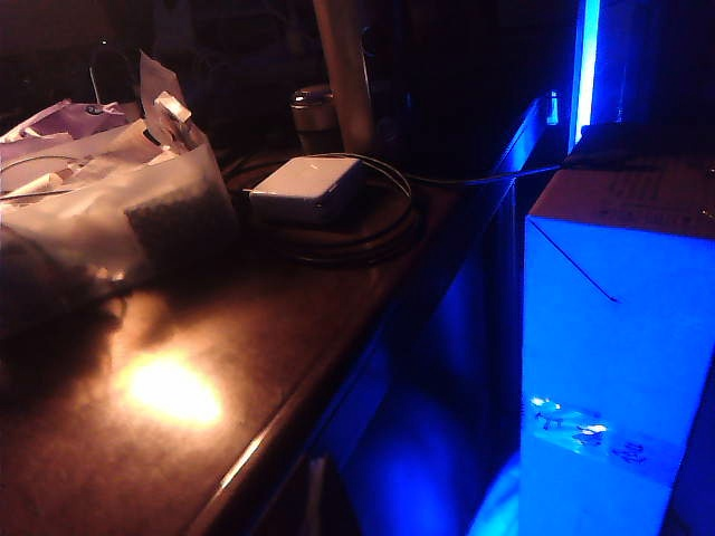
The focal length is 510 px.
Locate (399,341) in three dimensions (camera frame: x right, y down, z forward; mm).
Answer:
(24, 50, 339)

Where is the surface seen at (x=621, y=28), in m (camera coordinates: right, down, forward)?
(0.295, -0.273, 0.584)

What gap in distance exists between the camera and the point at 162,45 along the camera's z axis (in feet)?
2.683

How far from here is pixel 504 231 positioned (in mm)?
812

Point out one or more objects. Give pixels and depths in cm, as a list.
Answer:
- small white block [307, 188]: 42.6 cm

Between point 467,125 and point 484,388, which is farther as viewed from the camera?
point 484,388

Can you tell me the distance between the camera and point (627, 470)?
1.254ft

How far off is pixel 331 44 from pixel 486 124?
208 millimetres

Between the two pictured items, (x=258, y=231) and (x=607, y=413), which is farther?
(x=258, y=231)

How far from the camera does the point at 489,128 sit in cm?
55.7

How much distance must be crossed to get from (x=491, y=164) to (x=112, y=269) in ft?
1.106

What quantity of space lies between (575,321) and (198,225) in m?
0.285

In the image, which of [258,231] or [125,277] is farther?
[258,231]

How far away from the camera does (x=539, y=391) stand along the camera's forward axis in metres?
0.388

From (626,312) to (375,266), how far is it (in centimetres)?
16.1

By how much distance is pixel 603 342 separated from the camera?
33.0cm

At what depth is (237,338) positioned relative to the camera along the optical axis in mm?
318

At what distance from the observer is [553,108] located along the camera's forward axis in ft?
2.118
